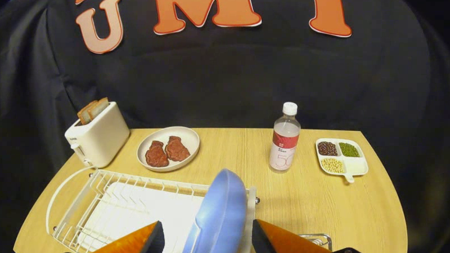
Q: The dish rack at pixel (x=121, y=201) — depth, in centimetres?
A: 40.1 cm
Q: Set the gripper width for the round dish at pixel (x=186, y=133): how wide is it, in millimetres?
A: 194 mm
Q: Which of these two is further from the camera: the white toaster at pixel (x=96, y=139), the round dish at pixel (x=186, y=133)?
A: The round dish
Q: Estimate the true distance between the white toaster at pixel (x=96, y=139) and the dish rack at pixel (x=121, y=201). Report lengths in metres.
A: 0.222 m
